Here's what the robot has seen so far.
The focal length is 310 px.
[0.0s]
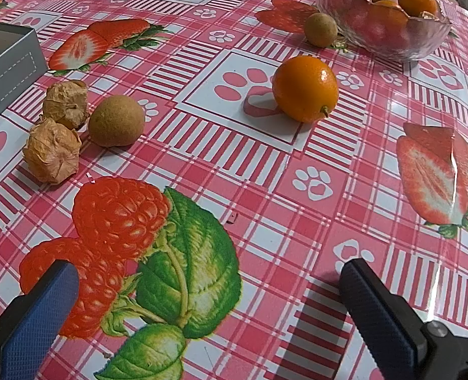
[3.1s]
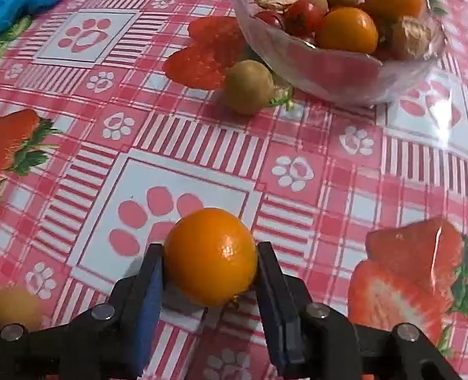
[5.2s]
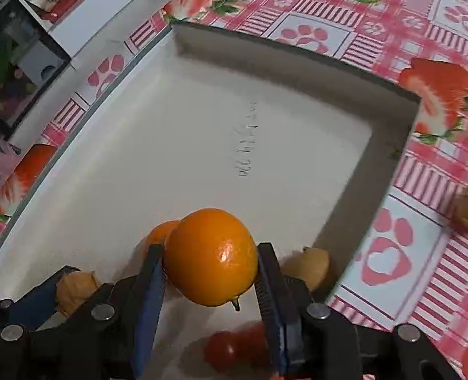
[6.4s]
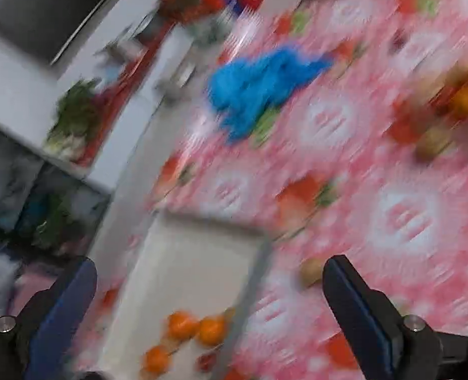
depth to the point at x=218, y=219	0.391 metres
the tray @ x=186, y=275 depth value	0.412 metres
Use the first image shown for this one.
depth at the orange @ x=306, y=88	0.141 metres
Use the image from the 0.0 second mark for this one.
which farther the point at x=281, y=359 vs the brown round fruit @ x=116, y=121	the brown round fruit @ x=116, y=121
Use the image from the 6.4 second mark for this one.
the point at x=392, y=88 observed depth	0.349 metres
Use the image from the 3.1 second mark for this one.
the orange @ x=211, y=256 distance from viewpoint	0.101 metres
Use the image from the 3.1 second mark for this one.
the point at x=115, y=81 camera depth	0.174 metres
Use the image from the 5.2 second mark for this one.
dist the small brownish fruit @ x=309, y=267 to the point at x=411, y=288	0.064 metres
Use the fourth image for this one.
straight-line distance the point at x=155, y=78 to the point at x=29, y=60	0.786 metres
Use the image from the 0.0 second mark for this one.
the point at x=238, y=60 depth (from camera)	0.191 metres
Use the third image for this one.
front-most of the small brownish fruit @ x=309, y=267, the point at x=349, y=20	the small brownish fruit @ x=309, y=267
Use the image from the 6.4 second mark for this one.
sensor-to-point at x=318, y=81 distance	0.437 metres
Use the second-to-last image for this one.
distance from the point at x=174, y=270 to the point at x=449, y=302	0.150 metres
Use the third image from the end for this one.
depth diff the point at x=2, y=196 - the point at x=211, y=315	0.025 metres
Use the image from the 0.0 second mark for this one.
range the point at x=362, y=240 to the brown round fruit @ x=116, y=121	0.121 metres
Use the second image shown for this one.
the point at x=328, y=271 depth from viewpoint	0.126 metres
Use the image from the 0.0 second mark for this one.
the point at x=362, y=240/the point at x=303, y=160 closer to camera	the point at x=362, y=240
